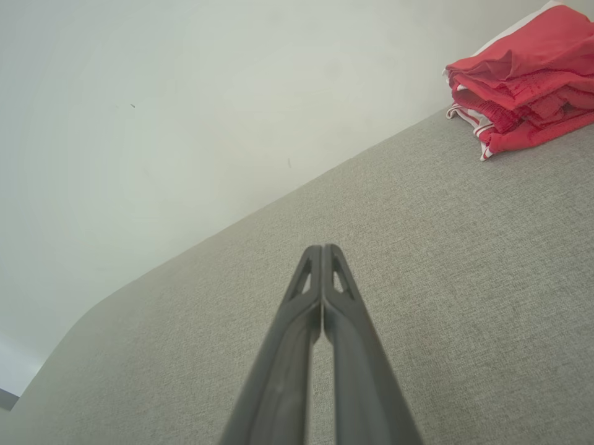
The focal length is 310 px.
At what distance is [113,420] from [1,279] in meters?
0.882

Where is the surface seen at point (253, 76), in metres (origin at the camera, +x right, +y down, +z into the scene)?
(-0.076, -0.262, 0.574)

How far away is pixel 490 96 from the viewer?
0.844 ft

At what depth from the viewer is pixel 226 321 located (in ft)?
0.979

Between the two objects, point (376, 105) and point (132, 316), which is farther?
point (376, 105)

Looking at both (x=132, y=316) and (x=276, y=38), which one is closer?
(x=132, y=316)

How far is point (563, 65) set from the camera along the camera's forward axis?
209mm

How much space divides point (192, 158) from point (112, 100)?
0.171m

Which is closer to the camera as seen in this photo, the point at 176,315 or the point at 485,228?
the point at 485,228

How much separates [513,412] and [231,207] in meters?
0.647

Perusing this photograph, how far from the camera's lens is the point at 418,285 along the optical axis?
20.6cm

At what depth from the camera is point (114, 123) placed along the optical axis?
640 mm

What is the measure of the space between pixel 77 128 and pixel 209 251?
424mm

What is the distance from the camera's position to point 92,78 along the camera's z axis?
603 mm

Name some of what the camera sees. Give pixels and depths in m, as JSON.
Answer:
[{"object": "garment", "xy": [580, 67], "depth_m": 0.207}]

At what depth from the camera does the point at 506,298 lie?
0.164 metres

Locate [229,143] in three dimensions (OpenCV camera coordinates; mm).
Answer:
(-132, -157, 637)

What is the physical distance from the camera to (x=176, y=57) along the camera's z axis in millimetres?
571
